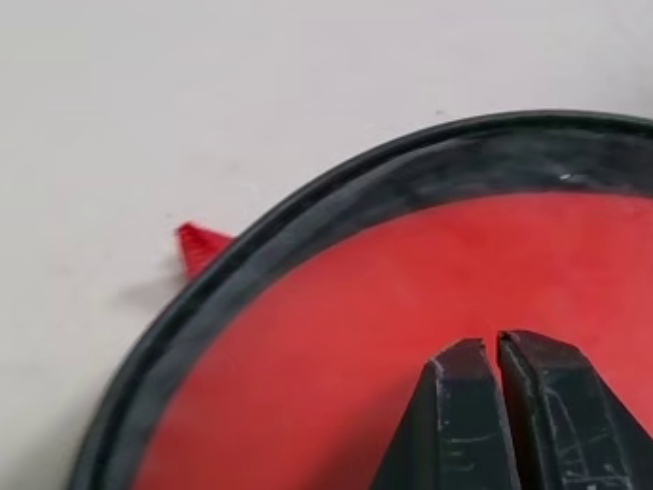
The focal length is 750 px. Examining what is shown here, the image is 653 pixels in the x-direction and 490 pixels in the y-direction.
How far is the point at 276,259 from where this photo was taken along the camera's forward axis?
0.125 m

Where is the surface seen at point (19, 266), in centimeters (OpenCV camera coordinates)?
(-5.5, 0.4, 14.2)

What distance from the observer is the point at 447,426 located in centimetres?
7.2

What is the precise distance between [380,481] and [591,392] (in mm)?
23

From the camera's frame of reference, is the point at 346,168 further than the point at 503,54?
No

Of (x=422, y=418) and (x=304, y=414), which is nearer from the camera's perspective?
(x=422, y=418)

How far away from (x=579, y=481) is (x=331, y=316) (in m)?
0.061

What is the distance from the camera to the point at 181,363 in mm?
108

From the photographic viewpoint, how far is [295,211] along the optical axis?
0.130m

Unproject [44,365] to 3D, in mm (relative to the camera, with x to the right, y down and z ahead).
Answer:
(-45, 19, 124)

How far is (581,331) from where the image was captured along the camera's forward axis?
0.396ft

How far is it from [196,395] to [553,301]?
0.061 meters

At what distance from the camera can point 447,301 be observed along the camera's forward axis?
0.406 ft

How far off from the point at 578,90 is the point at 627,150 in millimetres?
67

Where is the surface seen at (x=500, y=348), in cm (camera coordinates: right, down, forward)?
(2.4, 1.4, 10.1)

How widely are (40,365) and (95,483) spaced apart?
0.121 ft

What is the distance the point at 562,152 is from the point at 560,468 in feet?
0.308

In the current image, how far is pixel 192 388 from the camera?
10.6cm

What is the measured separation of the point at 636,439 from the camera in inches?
2.70

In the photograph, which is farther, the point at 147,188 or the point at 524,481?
the point at 147,188

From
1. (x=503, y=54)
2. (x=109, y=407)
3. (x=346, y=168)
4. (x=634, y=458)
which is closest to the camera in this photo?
(x=634, y=458)

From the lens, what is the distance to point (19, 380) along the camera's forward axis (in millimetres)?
121

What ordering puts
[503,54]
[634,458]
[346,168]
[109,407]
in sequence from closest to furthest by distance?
[634,458], [109,407], [346,168], [503,54]
